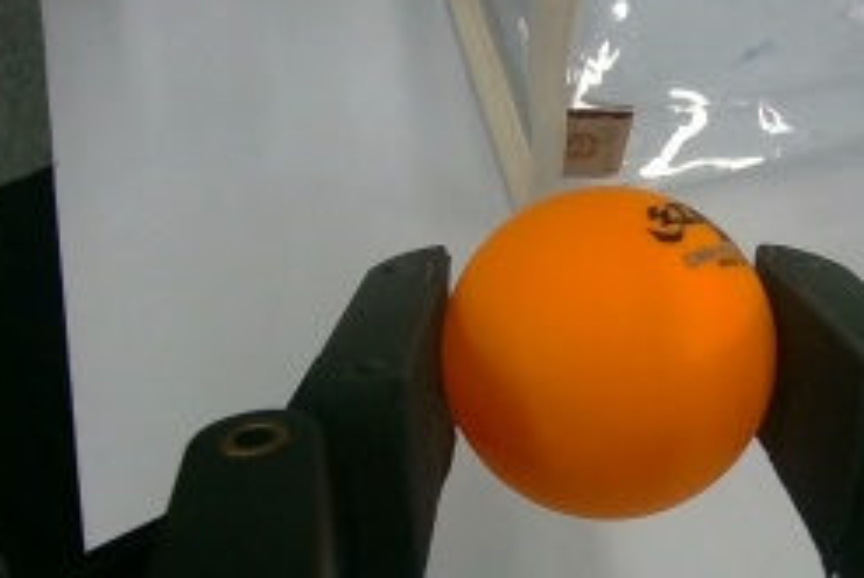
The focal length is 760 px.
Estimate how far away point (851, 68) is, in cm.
24.6
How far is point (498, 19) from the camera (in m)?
0.26
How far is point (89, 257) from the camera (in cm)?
26.1
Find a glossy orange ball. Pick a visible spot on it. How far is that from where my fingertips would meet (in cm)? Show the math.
Where the fingertips would meet: pixel (607, 384), depth: about 11.2 cm
Glossy orange ball: pixel (610, 355), depth: about 8.9 cm
Ahead = object depth - fingertip depth = 8.9 - 11.2 = -2.3 cm
Right of the fingertips: about -0.1 cm
Down from the fingertips: about -0.5 cm
Straight-line distance = sqrt(ahead^2 + right^2 + down^2) = sqrt((-2.3)^2 + (-0.1)^2 + (-0.5)^2) = 2.4 cm
